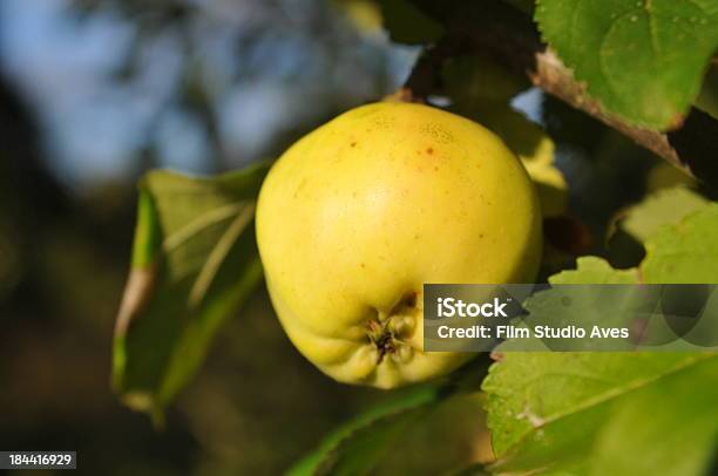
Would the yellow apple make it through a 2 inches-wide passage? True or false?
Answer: False.
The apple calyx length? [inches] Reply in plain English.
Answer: Along its longest axis, the apple calyx measures 0.8 inches.
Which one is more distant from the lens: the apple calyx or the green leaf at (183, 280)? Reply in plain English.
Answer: Comparing the green leaf at (183, 280) and the apple calyx, the more distant object is the green leaf.
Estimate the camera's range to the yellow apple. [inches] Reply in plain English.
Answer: From the lens, the yellow apple is about 12.3 inches away.
